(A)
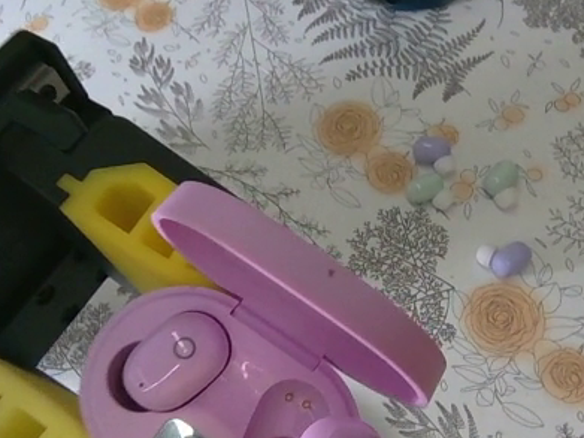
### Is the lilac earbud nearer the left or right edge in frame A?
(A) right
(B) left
(B)

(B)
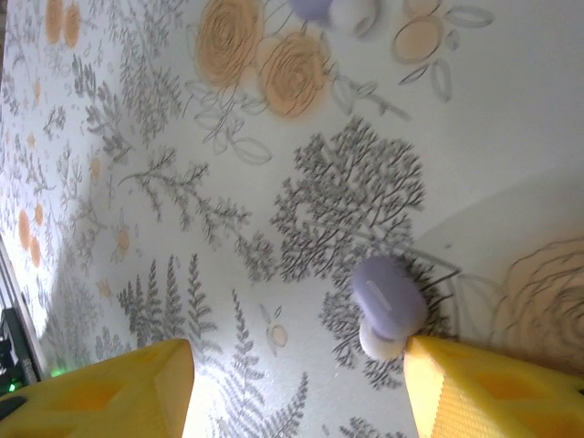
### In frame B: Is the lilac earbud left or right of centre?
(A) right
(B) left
(A)

